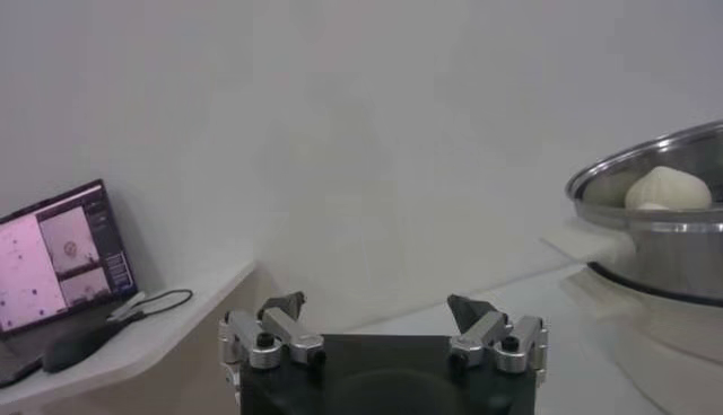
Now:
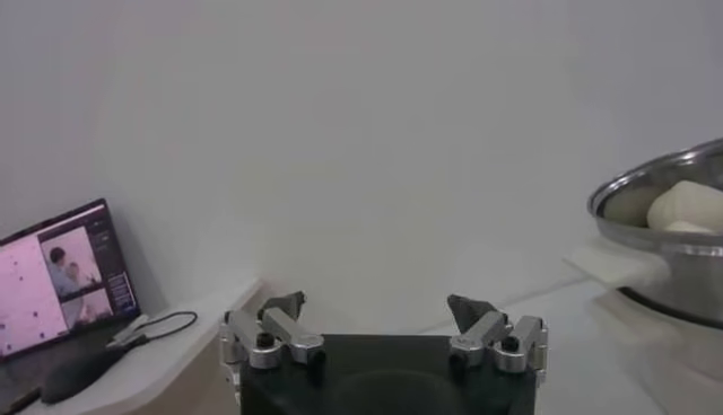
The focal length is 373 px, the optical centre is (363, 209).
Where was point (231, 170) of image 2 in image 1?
[226, 153]
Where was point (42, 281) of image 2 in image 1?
[41, 259]
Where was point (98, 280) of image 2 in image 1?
[96, 259]
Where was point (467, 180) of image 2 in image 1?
[457, 166]
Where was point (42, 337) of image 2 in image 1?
[41, 314]
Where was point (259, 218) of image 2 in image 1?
[254, 200]
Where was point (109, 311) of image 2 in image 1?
[106, 290]
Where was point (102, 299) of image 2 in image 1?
[100, 278]
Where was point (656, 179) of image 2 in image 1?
[634, 165]
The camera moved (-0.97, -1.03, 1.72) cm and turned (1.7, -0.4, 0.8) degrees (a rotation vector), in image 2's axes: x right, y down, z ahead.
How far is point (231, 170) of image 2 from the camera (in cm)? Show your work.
In image 1: (226, 153)
Lens distortion: small
With the camera's turn undone = (226, 153) rotated by (-1.7, 0.4, -0.8) degrees = (229, 166)
Parallax in y = 166 - 170 = -4 px, too small to triangulate
Depth by eye: about 70.4 cm
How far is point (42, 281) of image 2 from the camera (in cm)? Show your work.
In image 1: (41, 259)
Lens distortion: small
With the camera's turn undone = (41, 259) rotated by (-1.7, 0.4, -0.8) degrees = (45, 274)
Parallax in y = 274 - 281 = -7 px, too small to triangulate
Depth by eye: about 76.1 cm
